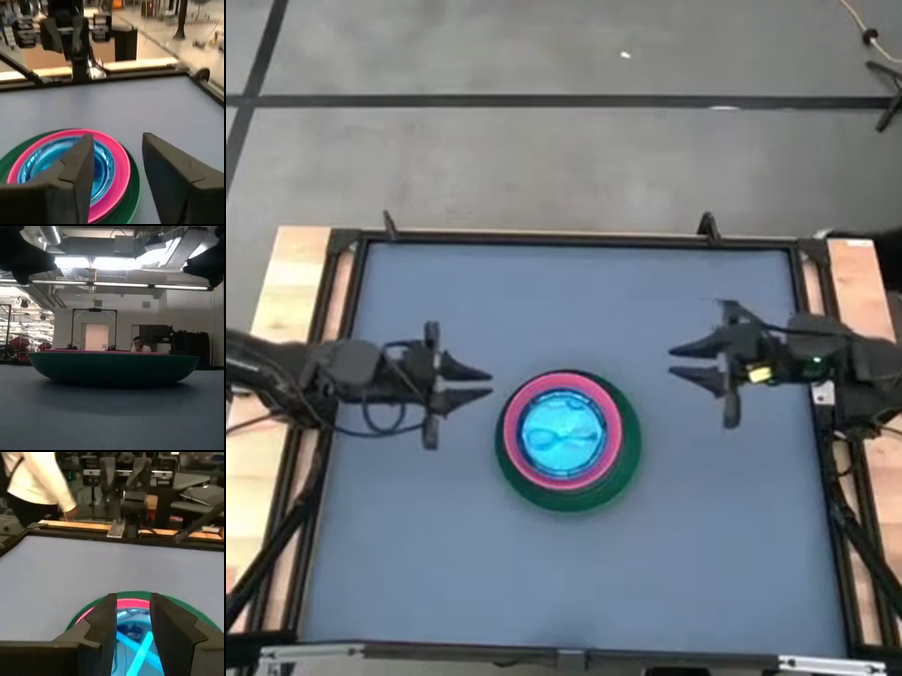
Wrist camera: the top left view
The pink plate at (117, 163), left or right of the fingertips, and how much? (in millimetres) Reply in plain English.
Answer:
Centering the tool tip on the pink plate at (117, 163) calls for a sideways translation of 23 millimetres to the right.
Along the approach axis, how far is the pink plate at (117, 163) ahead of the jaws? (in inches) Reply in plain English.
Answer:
Along the gripper's pointing direction, the pink plate at (117, 163) lies ahead of the fingertips by 7.2 inches.
